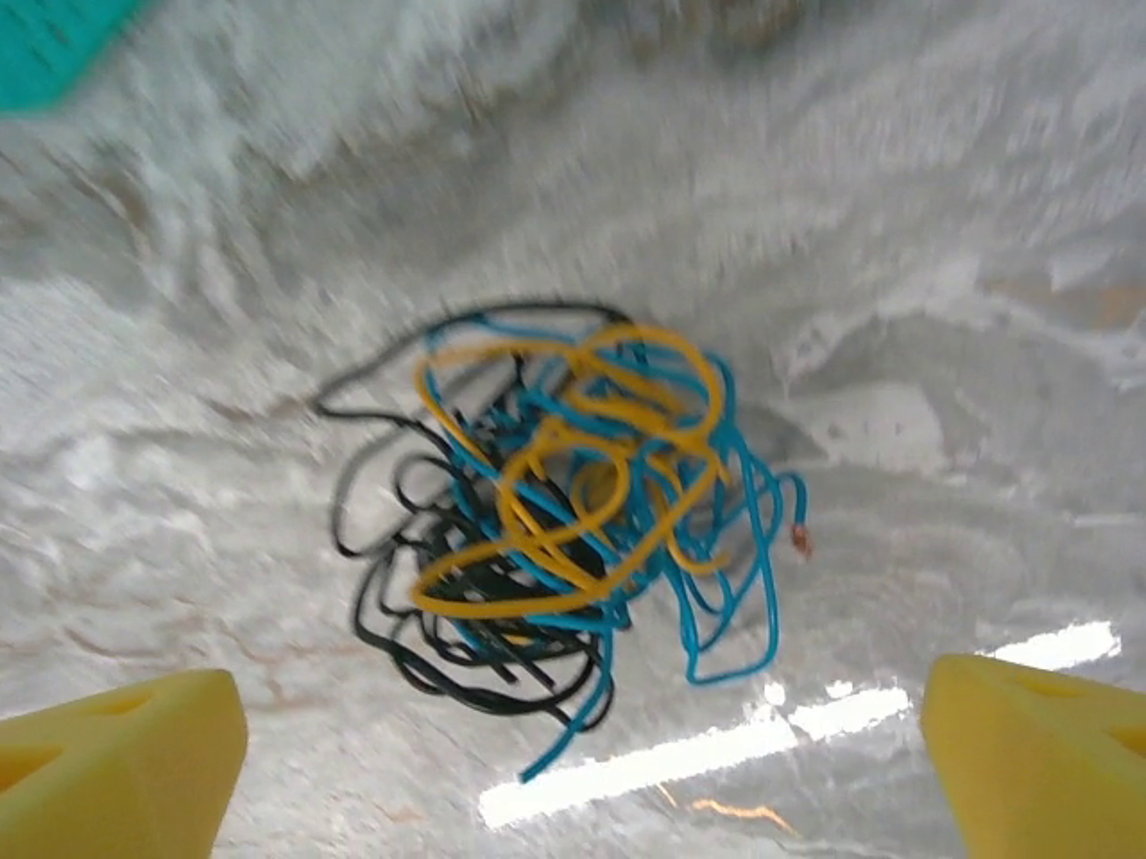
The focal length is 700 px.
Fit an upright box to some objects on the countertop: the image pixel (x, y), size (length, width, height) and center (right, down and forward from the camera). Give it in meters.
tangled wire bundle: [582, 459], [0.123, 0.106, 0.025], [-0.011, 0.024, 0.167] m

